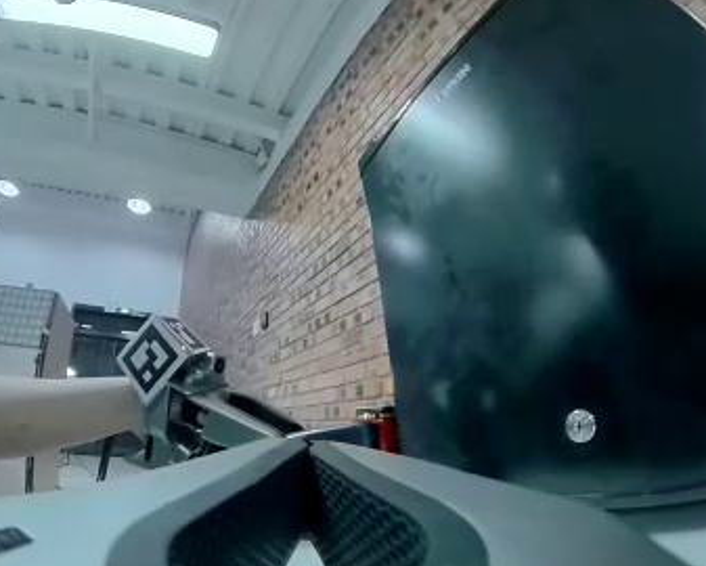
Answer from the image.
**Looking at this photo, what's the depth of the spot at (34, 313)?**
178.6 cm

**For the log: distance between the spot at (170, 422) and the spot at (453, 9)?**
131.1 cm

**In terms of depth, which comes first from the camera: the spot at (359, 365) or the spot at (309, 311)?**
The spot at (359, 365)

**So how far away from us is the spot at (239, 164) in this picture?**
233.8 cm

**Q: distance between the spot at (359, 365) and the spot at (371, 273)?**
30.5 cm

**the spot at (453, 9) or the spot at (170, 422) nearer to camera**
The spot at (170, 422)

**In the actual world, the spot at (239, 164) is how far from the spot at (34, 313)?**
206.6 cm

